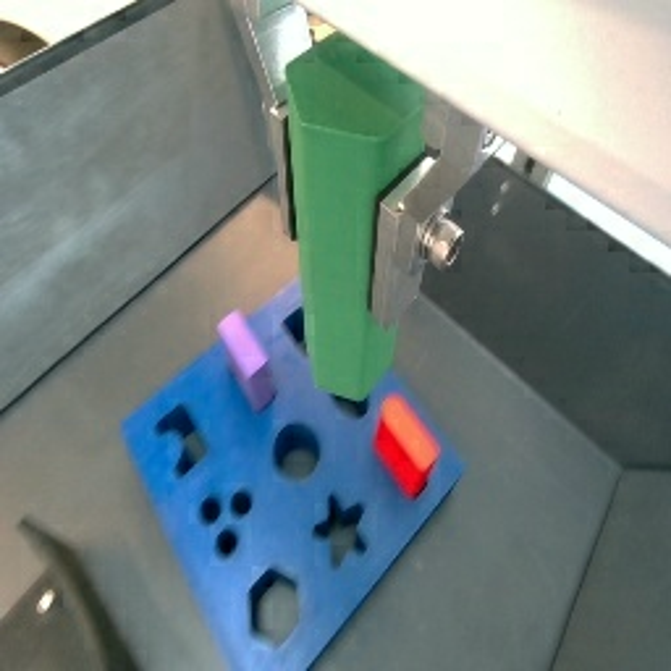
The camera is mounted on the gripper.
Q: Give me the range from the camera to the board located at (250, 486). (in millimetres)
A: around 358 millimetres
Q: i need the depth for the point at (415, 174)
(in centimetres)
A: around 11.2 centimetres
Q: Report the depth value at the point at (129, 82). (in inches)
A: around 19.2 inches
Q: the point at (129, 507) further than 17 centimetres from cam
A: yes
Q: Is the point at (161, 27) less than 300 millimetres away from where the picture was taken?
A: no
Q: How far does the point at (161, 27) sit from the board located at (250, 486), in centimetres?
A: around 43.3 centimetres
